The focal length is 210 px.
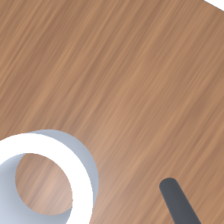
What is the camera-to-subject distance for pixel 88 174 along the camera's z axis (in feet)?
0.577

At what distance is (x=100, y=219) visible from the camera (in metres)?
0.219

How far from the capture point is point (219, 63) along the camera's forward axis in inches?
8.56

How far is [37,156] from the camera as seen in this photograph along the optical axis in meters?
0.222

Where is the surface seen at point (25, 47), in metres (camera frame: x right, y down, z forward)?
(-0.097, -0.071, 0.224)

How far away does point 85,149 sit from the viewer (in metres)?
0.214

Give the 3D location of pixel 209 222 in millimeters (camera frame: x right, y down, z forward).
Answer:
(95, 110, 216)

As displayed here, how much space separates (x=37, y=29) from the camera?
224 mm

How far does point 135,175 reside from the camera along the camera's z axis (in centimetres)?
21.9

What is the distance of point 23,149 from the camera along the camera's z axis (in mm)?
174

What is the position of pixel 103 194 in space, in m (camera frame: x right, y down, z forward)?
(-0.011, 0.086, 0.219)

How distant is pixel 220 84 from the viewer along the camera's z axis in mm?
217
